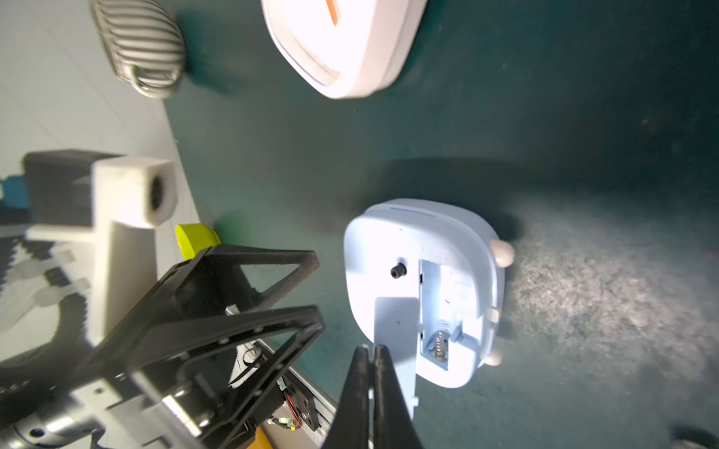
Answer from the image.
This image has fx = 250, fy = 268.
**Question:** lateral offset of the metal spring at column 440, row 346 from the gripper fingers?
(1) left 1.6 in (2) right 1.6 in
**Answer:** 2

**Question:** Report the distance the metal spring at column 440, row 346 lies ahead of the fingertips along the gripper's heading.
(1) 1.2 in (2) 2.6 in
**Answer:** 1

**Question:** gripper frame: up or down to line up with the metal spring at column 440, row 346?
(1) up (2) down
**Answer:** 2

